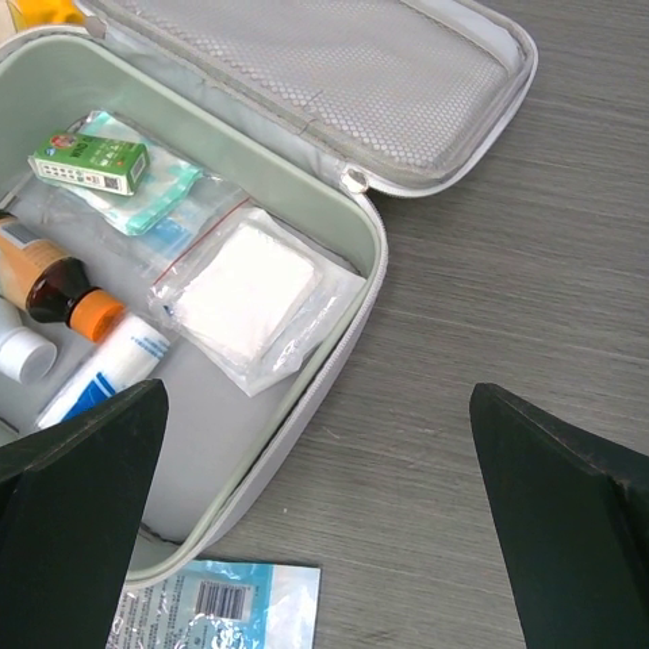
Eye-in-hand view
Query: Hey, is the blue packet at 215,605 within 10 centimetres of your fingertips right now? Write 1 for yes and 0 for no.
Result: 0
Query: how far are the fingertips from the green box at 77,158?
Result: roughly 25.1 centimetres
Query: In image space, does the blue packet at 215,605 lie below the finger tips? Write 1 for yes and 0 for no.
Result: 1.
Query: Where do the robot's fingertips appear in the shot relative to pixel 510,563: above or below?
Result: In the shot, the robot's fingertips are above pixel 510,563.
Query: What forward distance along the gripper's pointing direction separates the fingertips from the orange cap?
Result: The orange cap is 12.2 centimetres ahead.
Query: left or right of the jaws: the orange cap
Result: I'm going with left.
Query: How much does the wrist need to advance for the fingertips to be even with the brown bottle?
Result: The brown bottle is 13.6 centimetres ahead.
